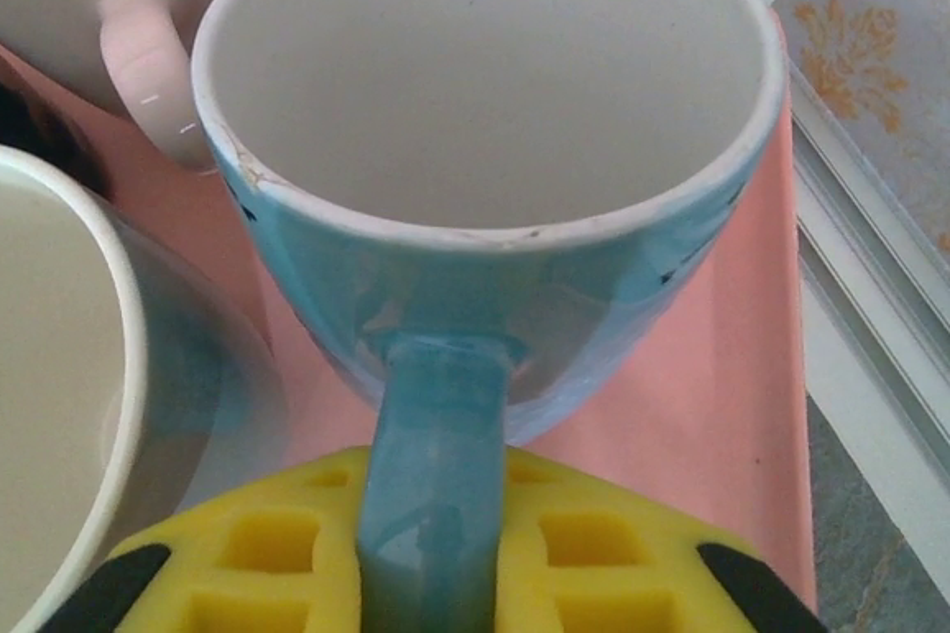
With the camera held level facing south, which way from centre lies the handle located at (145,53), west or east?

east

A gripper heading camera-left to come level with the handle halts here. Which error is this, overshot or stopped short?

stopped short

